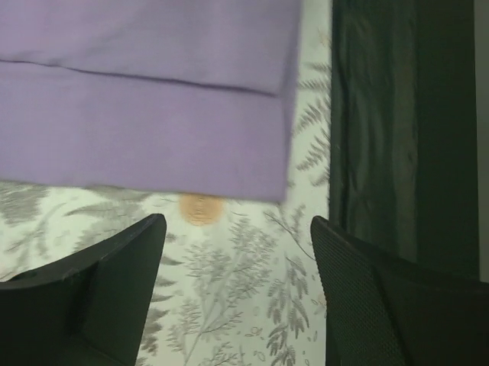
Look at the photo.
[request] How far to go forward till I'm level with the lilac cloth at (x=166, y=95)?
[reply] 6.1 inches
[request] Could you tell me how far to the left or right the lilac cloth at (x=166, y=95) is from the fingers?
[reply] left by 2.5 inches
